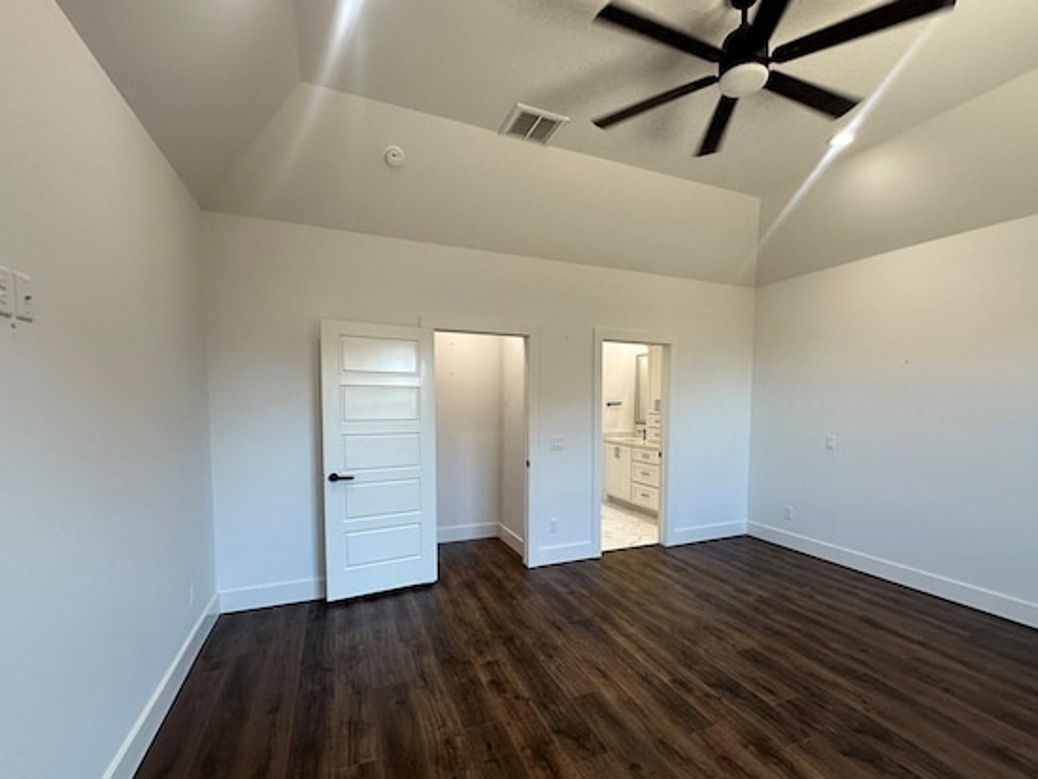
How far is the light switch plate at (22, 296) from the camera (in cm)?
127.7
